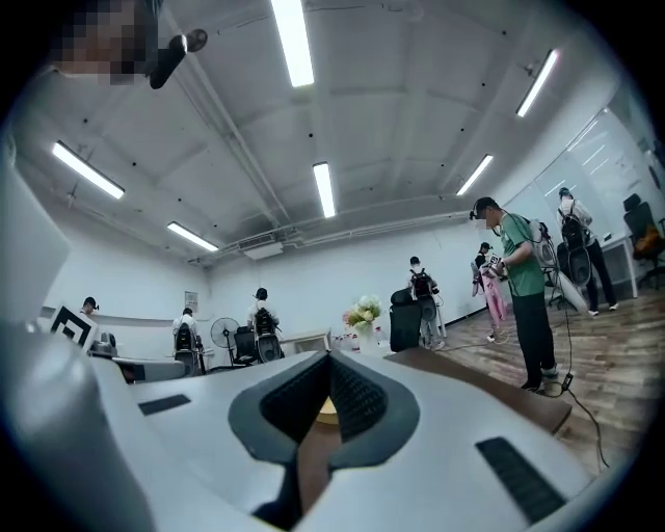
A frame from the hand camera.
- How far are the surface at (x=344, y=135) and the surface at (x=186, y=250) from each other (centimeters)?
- about 428 cm
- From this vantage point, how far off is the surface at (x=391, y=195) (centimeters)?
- about 378 cm
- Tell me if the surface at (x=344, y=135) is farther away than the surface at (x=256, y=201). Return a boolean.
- false
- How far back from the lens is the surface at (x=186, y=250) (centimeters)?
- about 306 cm
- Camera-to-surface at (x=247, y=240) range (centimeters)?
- about 321 cm
